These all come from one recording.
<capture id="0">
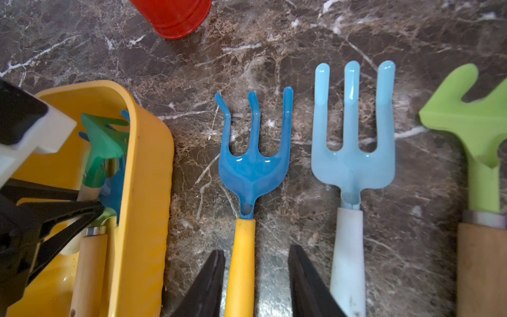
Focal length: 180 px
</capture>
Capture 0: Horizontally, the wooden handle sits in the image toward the left.
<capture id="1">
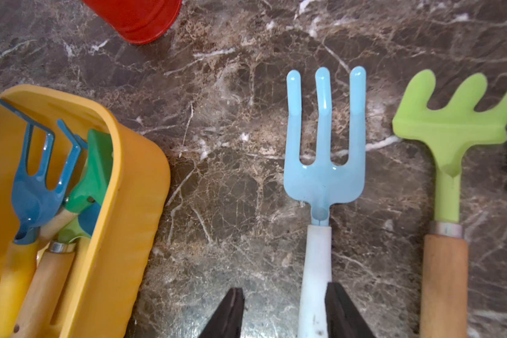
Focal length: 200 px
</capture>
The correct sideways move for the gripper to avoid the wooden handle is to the left.
